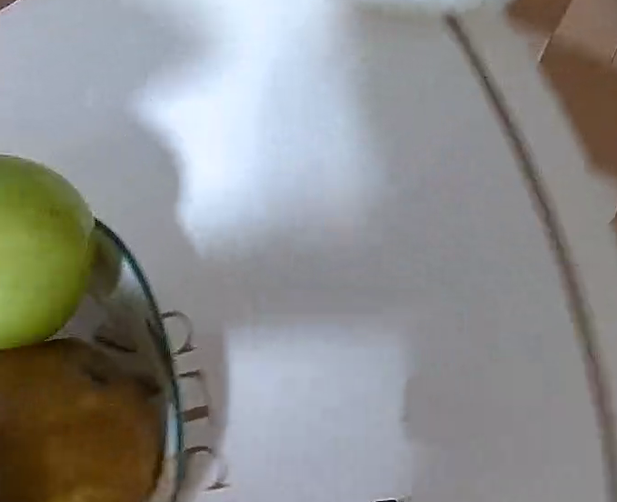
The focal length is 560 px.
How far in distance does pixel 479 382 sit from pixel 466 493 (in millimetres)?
34

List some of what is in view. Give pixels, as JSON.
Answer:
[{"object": "glass dish", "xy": [124, 305]}]

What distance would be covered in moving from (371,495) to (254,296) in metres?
0.074

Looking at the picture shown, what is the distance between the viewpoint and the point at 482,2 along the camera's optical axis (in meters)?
0.192

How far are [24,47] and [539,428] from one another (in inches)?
10.12

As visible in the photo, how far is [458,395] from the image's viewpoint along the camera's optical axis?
16.7 cm

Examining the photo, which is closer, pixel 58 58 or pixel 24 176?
pixel 24 176

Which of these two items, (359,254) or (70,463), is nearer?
(70,463)

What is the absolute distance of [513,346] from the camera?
168mm

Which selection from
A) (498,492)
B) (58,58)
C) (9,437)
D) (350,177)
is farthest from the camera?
(58,58)

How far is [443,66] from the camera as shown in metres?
0.194

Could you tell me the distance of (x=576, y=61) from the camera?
188 mm

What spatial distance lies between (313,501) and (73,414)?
84 millimetres

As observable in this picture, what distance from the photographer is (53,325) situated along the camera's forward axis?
0.440ft

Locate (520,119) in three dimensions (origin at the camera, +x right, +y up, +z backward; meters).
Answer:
(0.076, 0.048, -0.186)

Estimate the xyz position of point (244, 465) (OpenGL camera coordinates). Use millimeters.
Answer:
(-19, -68, -170)

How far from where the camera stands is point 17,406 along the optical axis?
0.376 ft

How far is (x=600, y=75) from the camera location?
18.6 centimetres
